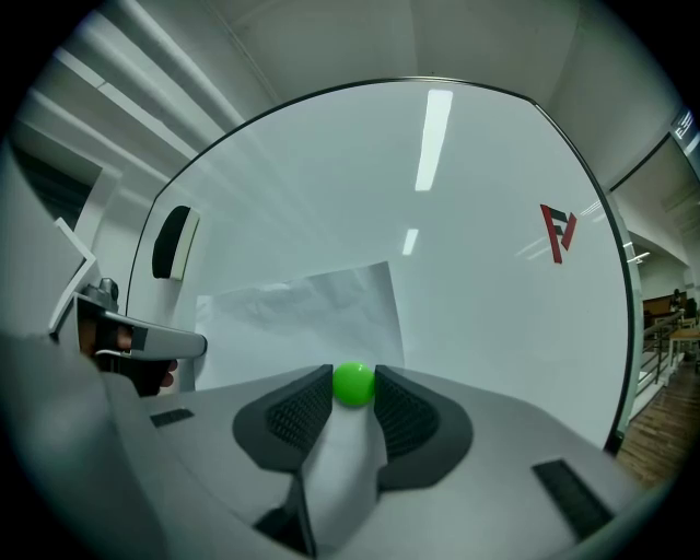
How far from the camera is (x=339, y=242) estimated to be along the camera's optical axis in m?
0.130

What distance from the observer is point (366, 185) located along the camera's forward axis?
0.445 ft

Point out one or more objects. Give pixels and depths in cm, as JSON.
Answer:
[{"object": "green magnet", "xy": [352, 383], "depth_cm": 10.1}]

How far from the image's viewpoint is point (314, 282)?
12.7cm

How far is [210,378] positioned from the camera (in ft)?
0.439

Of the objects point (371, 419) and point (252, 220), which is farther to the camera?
point (252, 220)

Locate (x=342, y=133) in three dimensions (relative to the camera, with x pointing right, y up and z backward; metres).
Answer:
(-0.011, 0.178, -0.160)

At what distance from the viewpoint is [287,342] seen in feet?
0.402

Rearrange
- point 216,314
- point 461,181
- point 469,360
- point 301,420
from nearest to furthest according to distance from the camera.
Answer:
1. point 301,420
2. point 469,360
3. point 461,181
4. point 216,314

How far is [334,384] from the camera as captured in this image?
103 mm

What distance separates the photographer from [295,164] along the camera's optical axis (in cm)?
16.5

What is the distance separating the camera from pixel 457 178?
11.8cm

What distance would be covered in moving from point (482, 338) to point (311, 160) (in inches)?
9.16

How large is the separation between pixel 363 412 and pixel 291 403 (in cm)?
6.5

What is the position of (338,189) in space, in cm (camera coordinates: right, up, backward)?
(-1.2, 8.5, -14.2)

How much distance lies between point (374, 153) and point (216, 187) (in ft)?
0.842

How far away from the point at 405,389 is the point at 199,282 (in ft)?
0.800
